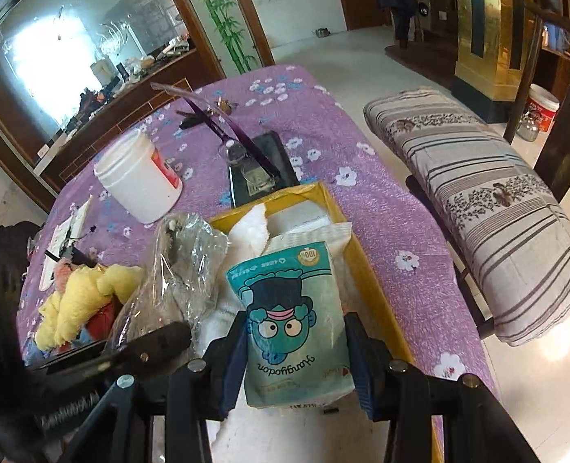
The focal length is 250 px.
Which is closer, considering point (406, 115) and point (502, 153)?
point (502, 153)

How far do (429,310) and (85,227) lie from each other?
21.76 inches

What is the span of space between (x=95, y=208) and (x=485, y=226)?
711mm

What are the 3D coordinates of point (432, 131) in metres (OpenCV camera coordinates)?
(0.327, -0.235, 0.464)

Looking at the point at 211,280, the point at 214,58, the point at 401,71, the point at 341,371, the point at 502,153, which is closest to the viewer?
the point at 341,371

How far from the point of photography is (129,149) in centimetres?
23.8

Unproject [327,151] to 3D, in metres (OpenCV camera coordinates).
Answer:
(0.046, -0.088, 0.263)

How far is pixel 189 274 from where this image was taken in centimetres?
14.8

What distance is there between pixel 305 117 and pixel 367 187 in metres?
0.169

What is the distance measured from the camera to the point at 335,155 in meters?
0.254

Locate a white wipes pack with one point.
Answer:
[313, 232]

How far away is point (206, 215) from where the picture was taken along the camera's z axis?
0.282 meters

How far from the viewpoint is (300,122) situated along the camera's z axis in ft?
1.059

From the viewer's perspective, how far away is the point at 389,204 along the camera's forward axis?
205 mm

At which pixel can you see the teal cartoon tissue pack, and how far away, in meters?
(292,324), 0.101 meters

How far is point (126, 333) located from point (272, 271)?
107 millimetres

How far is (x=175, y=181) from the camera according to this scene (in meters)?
0.311

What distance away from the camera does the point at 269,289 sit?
110 millimetres

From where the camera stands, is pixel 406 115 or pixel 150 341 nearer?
pixel 150 341
